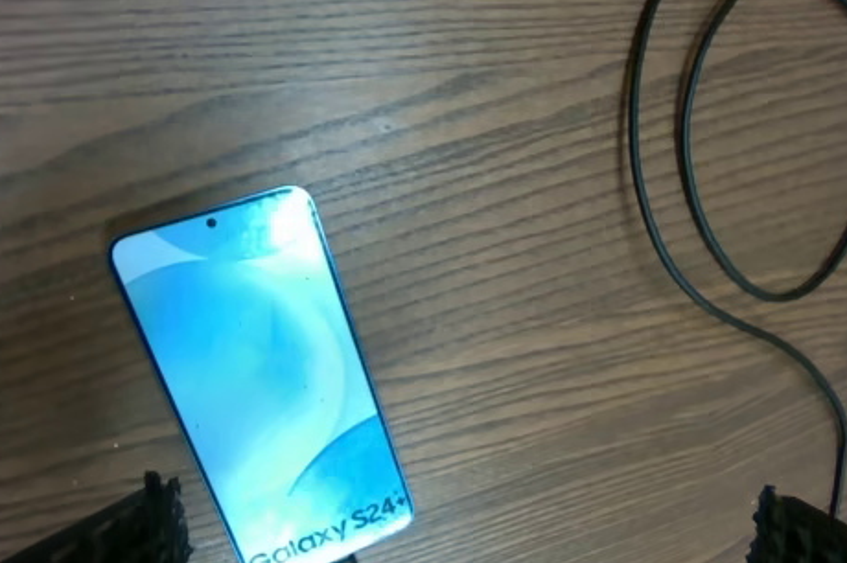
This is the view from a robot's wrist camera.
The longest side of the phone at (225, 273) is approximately 155 millimeters.
